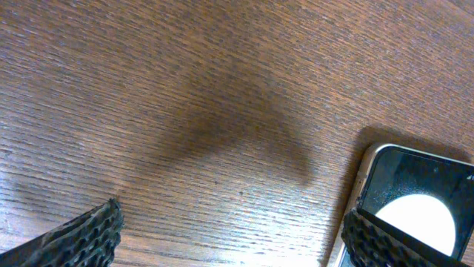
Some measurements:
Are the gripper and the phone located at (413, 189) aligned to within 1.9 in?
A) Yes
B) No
B)
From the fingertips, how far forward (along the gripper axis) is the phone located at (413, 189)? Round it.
1 in
